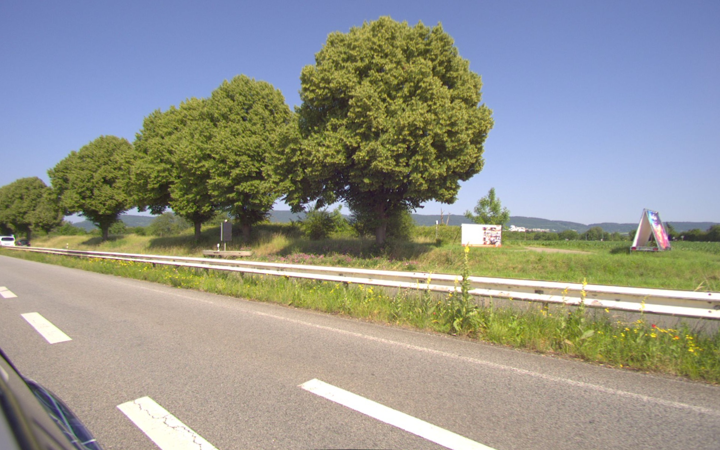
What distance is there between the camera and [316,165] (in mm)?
24071

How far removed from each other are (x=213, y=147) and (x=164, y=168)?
363 inches

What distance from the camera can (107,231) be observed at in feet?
206

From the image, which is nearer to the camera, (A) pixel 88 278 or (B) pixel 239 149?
(A) pixel 88 278

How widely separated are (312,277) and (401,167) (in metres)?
12.5

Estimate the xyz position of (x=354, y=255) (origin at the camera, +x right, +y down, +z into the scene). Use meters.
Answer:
(0.02, 2.22, 26.66)

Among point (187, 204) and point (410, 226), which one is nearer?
point (187, 204)

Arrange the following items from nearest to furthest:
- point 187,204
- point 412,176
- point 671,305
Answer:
point 671,305, point 412,176, point 187,204

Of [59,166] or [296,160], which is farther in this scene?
[59,166]

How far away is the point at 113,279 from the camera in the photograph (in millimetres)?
12835

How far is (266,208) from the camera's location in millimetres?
32872

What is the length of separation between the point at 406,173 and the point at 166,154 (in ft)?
92.2

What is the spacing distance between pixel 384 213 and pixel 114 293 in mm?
18049

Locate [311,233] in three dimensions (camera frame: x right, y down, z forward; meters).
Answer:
(-4.74, 1.08, 41.14)

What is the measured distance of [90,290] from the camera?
33.3ft

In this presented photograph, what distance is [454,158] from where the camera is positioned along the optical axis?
21.9 meters

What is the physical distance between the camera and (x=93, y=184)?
57409 mm

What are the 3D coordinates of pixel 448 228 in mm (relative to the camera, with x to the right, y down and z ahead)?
(14161, 707, 56267)

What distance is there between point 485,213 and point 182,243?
3569cm

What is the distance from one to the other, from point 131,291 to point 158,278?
2.02 meters

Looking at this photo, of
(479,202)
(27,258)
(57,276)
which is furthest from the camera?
(479,202)

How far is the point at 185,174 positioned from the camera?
1512 inches

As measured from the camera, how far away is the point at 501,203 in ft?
128
